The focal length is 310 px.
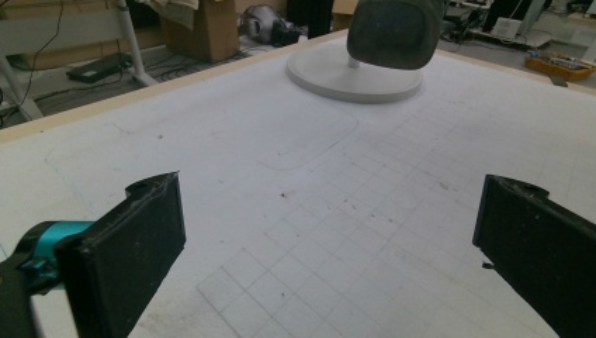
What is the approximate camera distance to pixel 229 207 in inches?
9.59

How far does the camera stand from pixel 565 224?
2.25 inches

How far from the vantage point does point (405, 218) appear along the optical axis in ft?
0.80

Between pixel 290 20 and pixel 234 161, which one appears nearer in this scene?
pixel 234 161

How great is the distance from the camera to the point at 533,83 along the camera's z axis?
0.49m

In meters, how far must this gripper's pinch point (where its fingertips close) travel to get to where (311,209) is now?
0.14

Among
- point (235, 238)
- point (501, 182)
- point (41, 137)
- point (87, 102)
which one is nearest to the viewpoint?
point (501, 182)

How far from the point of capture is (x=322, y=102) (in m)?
0.40

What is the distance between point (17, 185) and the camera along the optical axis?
9.89 inches

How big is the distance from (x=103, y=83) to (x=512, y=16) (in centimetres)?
354.1

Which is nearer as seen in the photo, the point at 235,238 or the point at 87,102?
the point at 235,238

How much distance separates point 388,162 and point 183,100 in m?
0.26

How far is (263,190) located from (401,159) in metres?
0.14

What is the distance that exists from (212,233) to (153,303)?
0.06m

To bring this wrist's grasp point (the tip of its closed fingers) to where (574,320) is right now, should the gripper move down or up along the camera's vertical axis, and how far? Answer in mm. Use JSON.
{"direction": "down", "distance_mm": 20}

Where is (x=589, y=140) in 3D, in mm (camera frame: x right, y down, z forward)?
(345, -34, 358)

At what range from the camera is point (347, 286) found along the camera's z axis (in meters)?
0.20

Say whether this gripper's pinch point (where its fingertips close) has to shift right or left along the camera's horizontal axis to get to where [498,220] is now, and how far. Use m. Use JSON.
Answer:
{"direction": "right", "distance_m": 0.038}

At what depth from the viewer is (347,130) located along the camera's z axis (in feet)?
1.13

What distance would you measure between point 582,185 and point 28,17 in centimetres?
212.9

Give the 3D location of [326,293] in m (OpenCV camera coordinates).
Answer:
(0.018, 0.078, 0.191)

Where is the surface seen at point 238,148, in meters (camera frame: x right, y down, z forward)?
(-0.060, -0.021, 0.308)

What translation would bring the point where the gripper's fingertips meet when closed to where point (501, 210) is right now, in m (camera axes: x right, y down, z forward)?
(0.039, 0.002, -0.041)

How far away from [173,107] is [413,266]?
12.27 inches

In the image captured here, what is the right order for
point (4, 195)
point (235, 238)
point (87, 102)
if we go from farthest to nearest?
point (87, 102), point (4, 195), point (235, 238)

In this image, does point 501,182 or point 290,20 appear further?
point 290,20

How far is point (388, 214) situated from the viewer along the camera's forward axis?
24.6 centimetres
